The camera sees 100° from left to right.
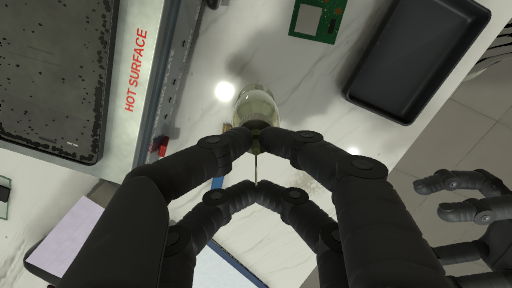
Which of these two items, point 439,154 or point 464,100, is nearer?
point 464,100

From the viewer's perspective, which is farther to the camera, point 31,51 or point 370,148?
point 370,148

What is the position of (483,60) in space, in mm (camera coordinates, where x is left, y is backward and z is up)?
(-653, -616, 240)

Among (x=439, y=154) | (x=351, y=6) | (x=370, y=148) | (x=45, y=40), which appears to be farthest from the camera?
(x=439, y=154)

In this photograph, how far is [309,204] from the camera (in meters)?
0.116

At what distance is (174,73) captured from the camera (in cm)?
18.0

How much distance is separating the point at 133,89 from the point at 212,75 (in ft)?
0.269

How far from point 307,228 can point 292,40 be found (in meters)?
0.169

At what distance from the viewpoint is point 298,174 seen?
0.263m

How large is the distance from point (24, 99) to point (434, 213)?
67.18 inches

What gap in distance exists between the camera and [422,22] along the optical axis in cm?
19.3

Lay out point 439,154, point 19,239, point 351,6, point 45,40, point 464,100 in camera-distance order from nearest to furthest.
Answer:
point 45,40 → point 351,6 → point 19,239 → point 464,100 → point 439,154

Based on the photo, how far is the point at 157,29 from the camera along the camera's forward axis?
13.5 centimetres

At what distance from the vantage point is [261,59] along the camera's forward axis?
0.683 ft

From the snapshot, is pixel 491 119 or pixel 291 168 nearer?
pixel 291 168

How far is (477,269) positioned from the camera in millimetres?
1477

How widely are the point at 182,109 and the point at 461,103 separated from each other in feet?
4.230

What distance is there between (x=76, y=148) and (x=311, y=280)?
1746 millimetres

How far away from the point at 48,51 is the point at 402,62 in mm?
282

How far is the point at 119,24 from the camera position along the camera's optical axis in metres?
0.134

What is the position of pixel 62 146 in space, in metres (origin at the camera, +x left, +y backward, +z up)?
(0.146, -0.162, -0.002)

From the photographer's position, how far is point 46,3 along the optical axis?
0.124 meters

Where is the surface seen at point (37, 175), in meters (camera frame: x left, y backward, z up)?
(0.268, -0.263, -0.039)
